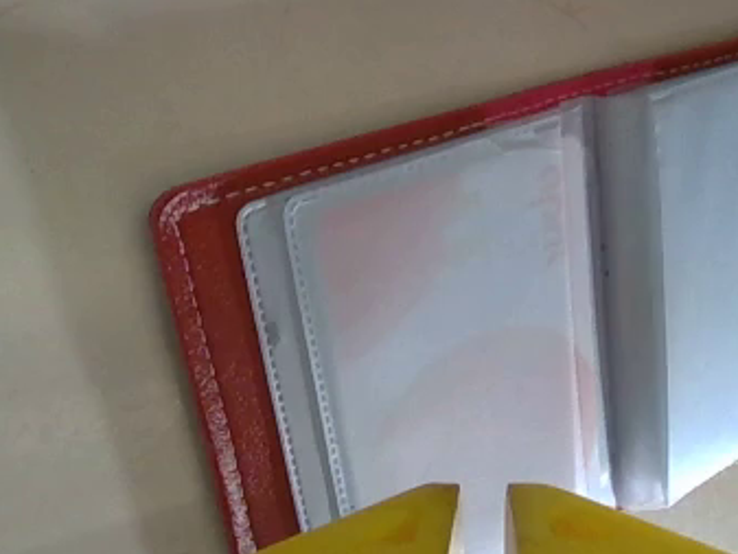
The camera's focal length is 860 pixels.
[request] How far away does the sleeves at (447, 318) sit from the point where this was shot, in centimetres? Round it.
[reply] 15cm
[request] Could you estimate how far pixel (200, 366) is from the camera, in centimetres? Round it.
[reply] 14cm
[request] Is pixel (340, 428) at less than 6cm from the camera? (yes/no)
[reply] No
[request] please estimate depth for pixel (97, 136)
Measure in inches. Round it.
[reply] 5in
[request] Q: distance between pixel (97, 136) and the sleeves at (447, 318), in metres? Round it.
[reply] 0.06m
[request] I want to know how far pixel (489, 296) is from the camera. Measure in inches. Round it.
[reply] 6in
